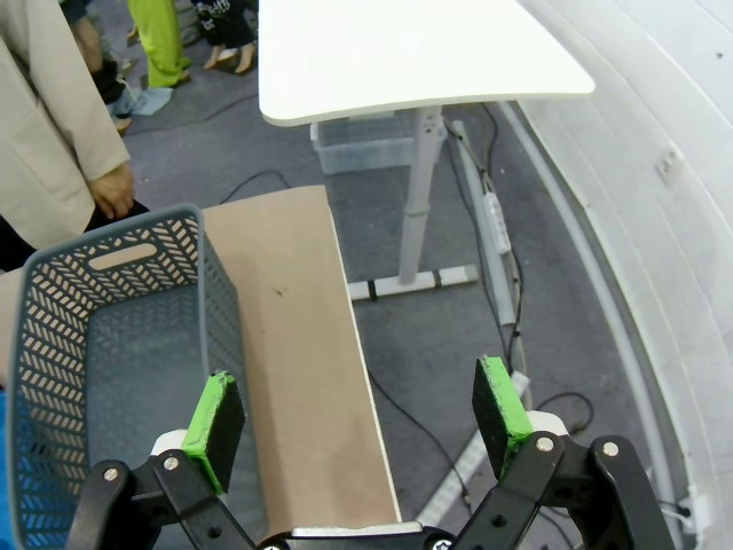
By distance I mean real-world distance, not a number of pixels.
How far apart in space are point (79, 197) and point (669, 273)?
1.53 meters

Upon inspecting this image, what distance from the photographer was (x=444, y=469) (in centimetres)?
114.3

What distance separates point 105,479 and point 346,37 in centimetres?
78.2

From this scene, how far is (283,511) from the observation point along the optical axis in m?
0.35

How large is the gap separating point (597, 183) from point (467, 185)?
1.730ft

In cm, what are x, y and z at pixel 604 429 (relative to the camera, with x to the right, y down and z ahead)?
(79.4, 48.5, 118.7)

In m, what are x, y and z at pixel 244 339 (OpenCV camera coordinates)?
(-0.129, 0.058, 0.426)

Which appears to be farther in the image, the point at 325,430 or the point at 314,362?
the point at 314,362

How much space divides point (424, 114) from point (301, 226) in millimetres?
401

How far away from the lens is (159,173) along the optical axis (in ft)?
5.56

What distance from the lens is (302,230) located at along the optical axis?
0.48 meters

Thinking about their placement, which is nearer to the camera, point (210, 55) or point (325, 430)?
point (325, 430)

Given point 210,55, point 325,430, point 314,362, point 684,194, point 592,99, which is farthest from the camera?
point 210,55

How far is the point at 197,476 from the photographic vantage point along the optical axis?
0.275 ft

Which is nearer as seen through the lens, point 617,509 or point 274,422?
point 617,509

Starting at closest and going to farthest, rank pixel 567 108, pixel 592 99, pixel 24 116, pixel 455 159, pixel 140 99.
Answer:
pixel 24 116
pixel 592 99
pixel 567 108
pixel 455 159
pixel 140 99

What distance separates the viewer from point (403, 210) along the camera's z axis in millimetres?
1603

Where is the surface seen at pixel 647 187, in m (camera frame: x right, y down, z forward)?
(0.883, -0.304, 1.083)

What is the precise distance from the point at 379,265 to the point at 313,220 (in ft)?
3.30

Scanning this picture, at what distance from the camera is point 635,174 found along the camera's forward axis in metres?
1.13

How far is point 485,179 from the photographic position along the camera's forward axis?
1634 millimetres

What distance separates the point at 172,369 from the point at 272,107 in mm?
407

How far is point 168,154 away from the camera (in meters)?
1.75
